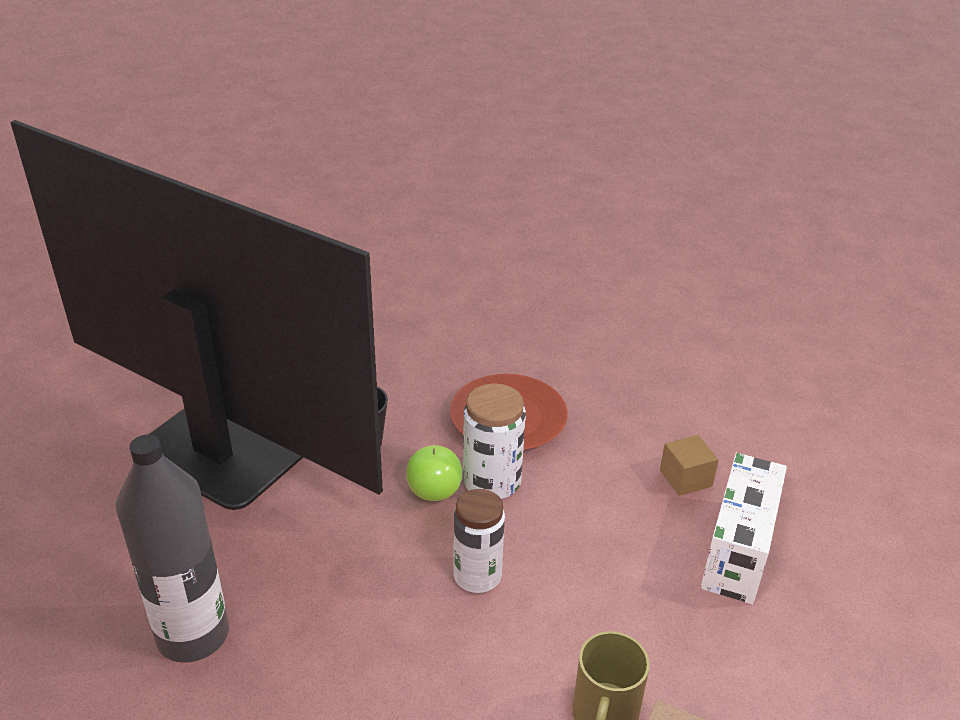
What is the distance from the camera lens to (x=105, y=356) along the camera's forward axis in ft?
4.91

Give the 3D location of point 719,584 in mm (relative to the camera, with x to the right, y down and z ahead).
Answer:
(305, 286, 1253)

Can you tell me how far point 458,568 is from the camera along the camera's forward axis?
1241 mm

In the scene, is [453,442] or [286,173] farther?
[286,173]

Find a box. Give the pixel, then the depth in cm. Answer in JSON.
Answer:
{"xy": [744, 528], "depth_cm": 122.3}

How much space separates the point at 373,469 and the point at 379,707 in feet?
0.96

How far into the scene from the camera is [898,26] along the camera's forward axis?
9.834 feet

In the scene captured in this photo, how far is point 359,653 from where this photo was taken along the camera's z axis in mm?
1183

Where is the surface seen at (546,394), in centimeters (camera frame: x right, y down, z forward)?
(10.5, 5.5, 155.7)

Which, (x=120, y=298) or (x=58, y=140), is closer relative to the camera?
(x=58, y=140)

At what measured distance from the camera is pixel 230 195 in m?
2.07

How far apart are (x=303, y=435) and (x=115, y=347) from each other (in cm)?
36.5

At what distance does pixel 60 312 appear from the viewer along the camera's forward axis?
1726 mm

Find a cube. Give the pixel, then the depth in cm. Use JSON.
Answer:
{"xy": [688, 465], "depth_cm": 137.2}

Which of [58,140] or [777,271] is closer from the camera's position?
[58,140]

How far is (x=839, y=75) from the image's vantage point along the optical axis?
8.773 ft

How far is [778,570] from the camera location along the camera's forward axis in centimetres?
129.8

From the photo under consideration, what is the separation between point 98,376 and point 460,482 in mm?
644

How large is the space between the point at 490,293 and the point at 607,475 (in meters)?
0.50
